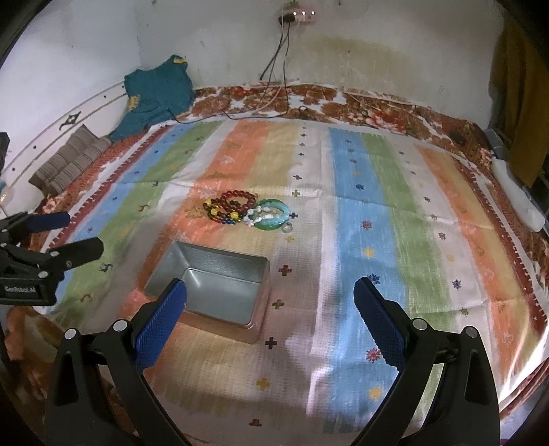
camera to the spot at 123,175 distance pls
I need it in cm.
50.9
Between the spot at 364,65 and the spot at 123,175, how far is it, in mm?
1088
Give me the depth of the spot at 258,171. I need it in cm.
48.6
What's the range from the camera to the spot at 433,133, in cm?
66.1
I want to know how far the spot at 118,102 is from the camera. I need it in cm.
78.2
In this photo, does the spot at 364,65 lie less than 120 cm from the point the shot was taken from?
Yes
